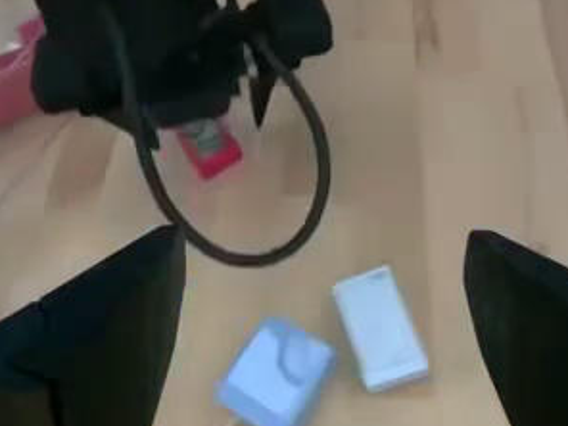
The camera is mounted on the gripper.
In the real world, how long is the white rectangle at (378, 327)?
Probably 6.5 cm.
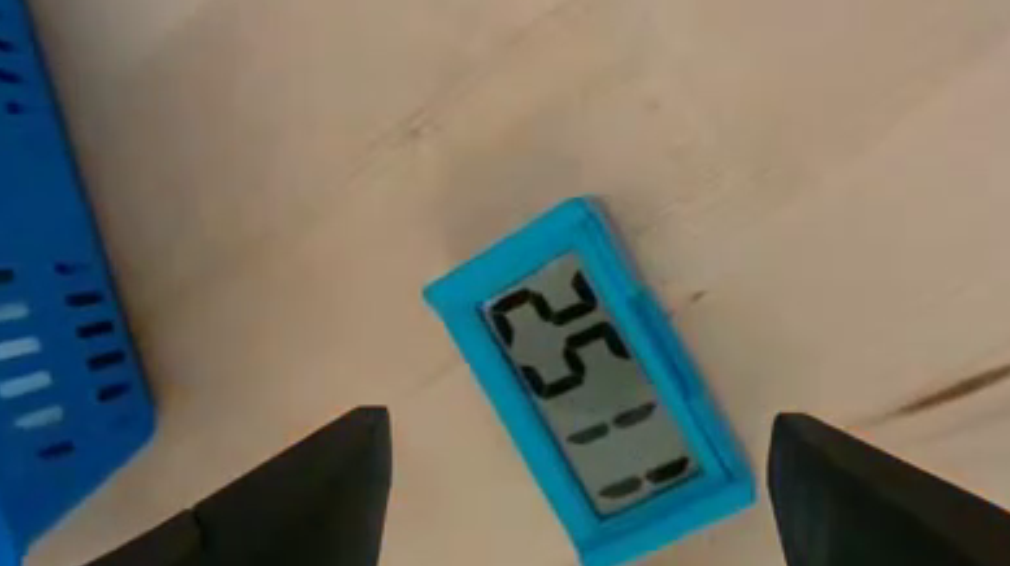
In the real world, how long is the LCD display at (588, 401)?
Probably 6.2 cm.
